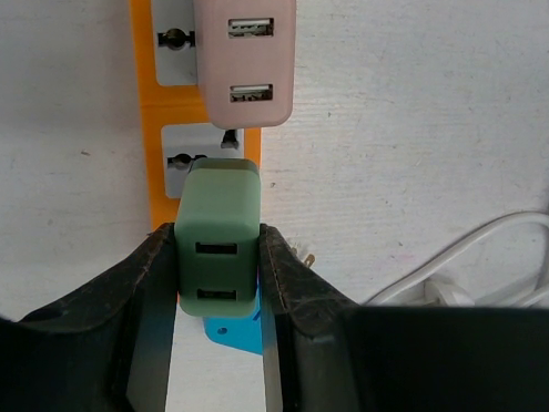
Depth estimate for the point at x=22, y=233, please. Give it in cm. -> 21.0 centimeters
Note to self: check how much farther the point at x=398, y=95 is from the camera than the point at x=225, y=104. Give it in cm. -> 9.9 centimeters
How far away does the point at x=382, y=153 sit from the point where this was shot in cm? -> 23.7 centimeters
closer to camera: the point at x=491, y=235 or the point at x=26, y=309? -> The point at x=26, y=309
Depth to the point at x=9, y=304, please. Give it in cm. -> 23.0 centimeters
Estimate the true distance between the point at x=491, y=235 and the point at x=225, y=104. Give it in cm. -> 23.0 centimeters
